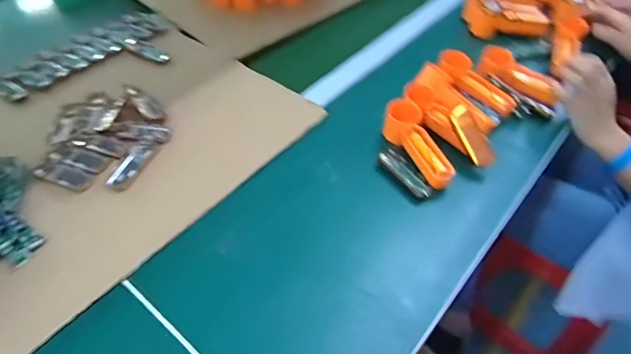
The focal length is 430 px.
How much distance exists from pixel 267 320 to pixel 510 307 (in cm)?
105.3

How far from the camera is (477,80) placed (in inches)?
24.95

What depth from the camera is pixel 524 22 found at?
0.751 metres

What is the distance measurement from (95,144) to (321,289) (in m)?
0.346

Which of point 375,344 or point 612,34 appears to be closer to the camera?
point 375,344

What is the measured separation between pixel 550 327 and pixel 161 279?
1.206 meters

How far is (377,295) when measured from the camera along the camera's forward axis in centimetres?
47.8

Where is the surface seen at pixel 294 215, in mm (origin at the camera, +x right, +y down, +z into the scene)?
(-24, 44, 495)

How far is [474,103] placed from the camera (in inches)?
24.32

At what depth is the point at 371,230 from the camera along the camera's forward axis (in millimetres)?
499

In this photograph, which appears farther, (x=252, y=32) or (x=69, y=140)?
(x=252, y=32)

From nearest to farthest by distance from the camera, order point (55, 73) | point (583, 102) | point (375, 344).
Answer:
1. point (375, 344)
2. point (583, 102)
3. point (55, 73)

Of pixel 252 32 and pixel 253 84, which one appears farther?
pixel 252 32

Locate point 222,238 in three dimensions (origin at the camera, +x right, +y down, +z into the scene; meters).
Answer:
(-0.103, 0.068, 0.477)

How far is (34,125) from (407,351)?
1.813ft

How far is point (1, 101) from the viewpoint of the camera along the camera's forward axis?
630 mm

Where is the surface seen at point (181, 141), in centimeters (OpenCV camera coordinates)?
(-18.3, -4.9, 58.8)

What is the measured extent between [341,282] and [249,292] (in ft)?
0.331

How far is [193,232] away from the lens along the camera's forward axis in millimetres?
481

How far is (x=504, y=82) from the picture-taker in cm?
62.9

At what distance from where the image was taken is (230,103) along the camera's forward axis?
619mm

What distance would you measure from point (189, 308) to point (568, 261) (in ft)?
2.172

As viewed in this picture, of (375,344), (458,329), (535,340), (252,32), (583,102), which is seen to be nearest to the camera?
(375,344)
